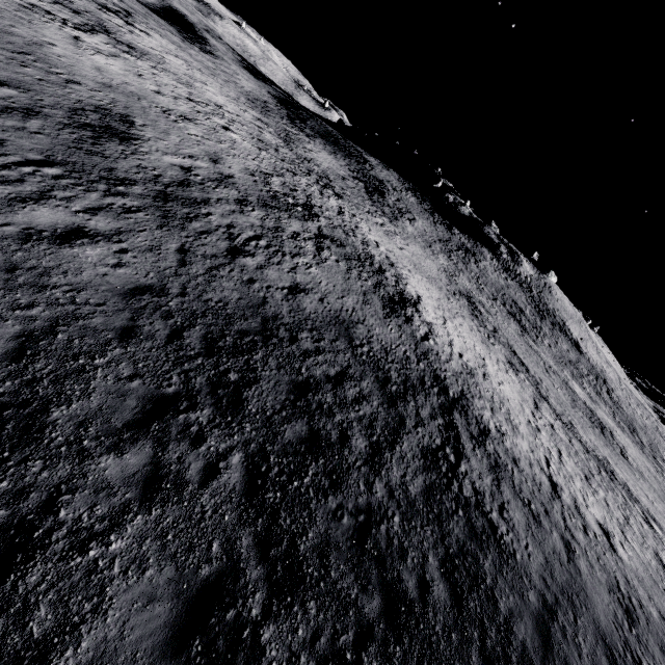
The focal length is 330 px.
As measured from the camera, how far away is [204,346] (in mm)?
9922

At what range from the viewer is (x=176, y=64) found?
2997 centimetres

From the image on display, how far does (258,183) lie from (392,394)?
1604 cm

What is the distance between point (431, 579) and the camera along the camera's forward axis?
8359 millimetres

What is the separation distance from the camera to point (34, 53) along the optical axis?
610 inches

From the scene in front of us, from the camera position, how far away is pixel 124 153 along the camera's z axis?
47.8 feet

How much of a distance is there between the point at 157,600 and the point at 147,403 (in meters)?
3.89

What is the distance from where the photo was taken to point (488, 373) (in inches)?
904

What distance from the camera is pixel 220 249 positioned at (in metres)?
13.8

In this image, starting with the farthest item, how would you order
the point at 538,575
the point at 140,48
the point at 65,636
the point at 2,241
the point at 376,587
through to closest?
the point at 140,48 > the point at 538,575 > the point at 2,241 > the point at 376,587 > the point at 65,636

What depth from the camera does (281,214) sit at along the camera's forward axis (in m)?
19.9

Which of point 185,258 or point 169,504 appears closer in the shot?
point 169,504

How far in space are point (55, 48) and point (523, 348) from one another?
4829 cm

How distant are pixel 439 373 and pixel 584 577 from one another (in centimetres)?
911

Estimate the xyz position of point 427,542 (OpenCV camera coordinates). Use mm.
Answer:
(2596, 5745, 9078)

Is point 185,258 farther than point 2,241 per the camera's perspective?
Yes

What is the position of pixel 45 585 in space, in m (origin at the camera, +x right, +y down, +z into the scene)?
(-4.41, 3.88, 5.11)

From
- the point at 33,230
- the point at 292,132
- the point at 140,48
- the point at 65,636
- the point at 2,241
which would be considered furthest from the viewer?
the point at 292,132

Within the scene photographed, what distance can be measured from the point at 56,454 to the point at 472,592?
10.2 meters

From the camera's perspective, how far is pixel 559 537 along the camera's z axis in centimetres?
1258

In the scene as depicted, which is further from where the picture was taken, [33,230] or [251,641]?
[33,230]

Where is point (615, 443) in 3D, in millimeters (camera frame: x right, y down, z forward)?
(31508, 12314, 37000)

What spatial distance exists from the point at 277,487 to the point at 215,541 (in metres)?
1.80
